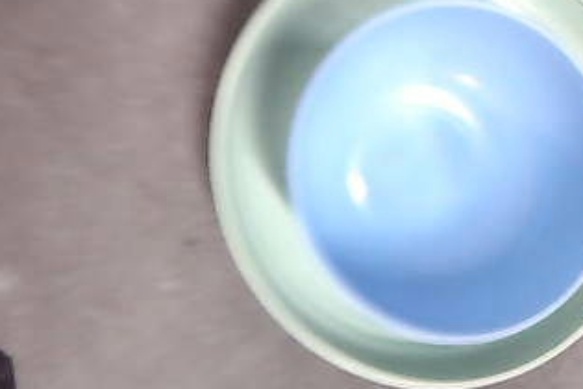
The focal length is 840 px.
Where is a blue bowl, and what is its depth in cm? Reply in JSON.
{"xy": [452, 180], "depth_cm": 38.5}
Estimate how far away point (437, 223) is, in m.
0.382
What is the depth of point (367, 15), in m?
0.387
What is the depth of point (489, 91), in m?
0.382
